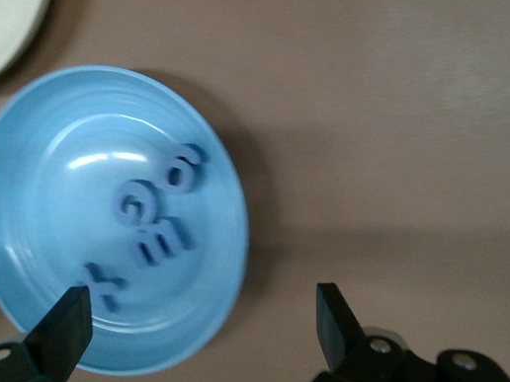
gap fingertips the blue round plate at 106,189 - 13 cm
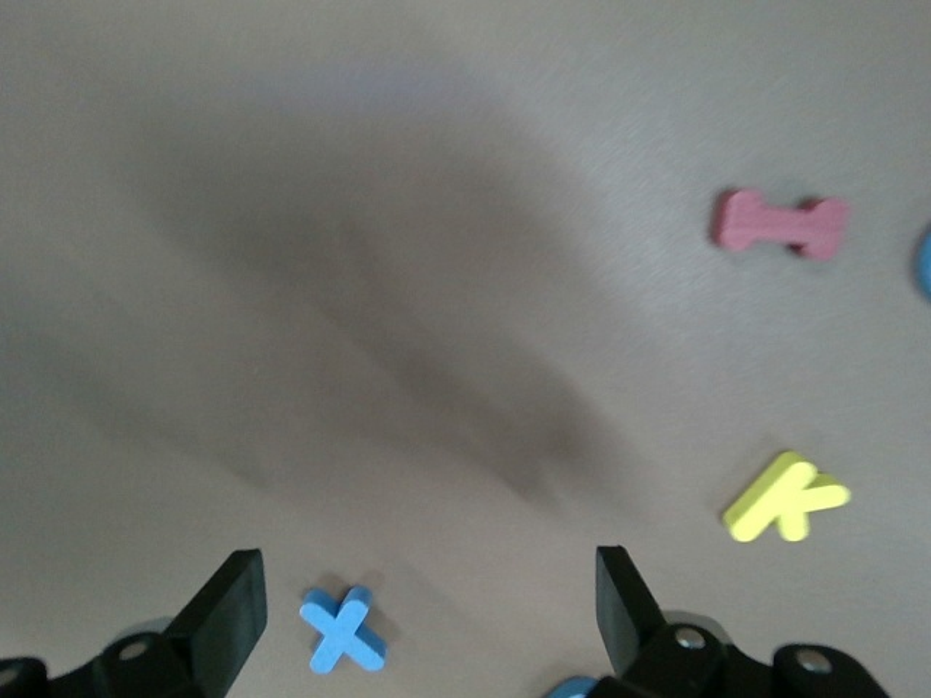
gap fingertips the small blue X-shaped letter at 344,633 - 7 cm
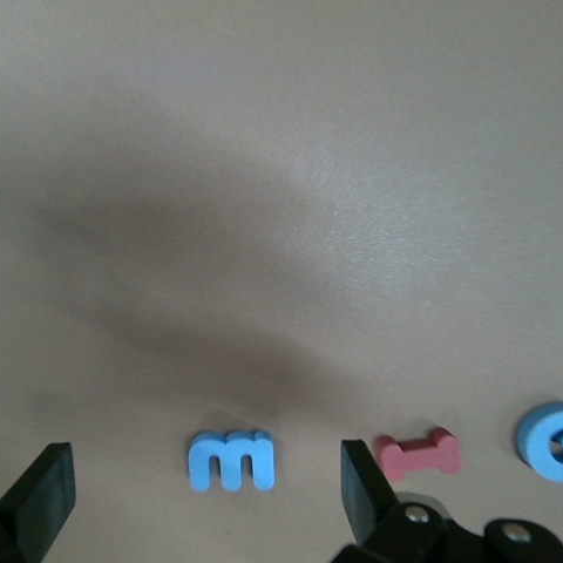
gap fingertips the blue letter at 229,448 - 3 cm
